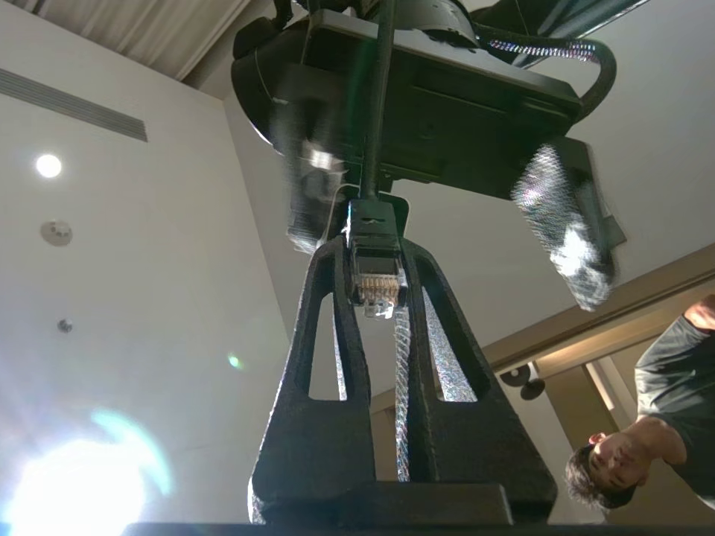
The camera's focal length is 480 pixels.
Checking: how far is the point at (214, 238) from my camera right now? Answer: About 88 in
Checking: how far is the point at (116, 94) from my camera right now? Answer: About 87 in
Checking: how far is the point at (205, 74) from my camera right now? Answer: About 103 in
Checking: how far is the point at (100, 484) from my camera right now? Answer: About 54 in
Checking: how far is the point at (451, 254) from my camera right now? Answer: About 69 in
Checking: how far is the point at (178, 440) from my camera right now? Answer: About 64 in
